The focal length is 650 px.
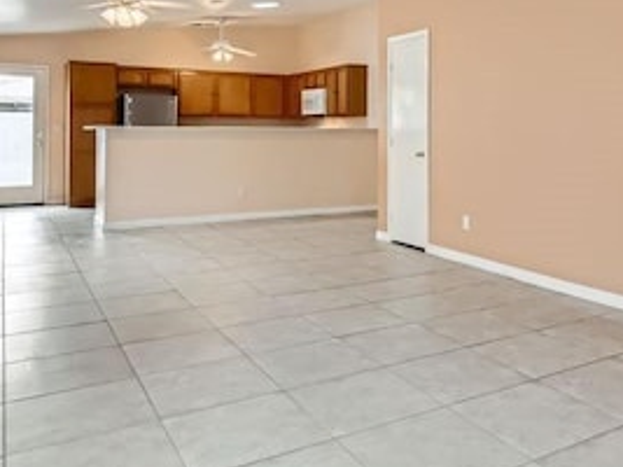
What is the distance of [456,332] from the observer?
3.55 metres

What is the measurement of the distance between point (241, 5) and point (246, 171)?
2.10m

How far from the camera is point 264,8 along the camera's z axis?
27.1 ft

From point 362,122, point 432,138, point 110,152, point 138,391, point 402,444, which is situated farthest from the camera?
point 362,122

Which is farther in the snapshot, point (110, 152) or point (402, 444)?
point (110, 152)

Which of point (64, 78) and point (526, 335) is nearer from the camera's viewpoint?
point (526, 335)

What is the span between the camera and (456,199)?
5.29 m

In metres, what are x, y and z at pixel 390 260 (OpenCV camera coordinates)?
(0.70, 0.20, 5.48)

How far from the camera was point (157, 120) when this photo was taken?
9.69 m

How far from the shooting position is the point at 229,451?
95.1 inches

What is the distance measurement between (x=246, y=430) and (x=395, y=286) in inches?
87.8

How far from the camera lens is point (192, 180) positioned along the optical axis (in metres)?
7.69

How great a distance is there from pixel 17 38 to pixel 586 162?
8428mm

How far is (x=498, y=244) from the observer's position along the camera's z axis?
485 cm

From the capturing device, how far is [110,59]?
384 inches

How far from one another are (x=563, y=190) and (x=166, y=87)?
7.17 m

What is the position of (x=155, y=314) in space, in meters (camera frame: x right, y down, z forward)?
(-0.88, 0.44, 4.14)

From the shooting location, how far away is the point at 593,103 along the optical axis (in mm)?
3834

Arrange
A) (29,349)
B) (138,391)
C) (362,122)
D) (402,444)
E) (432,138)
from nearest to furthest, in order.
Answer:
(402,444) < (138,391) < (29,349) < (432,138) < (362,122)

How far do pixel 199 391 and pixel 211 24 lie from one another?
25.7 feet

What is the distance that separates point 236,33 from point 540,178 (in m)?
7.13

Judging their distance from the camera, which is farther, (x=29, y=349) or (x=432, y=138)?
(x=432, y=138)

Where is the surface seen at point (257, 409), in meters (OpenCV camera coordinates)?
(-0.18, 0.67, 2.73)
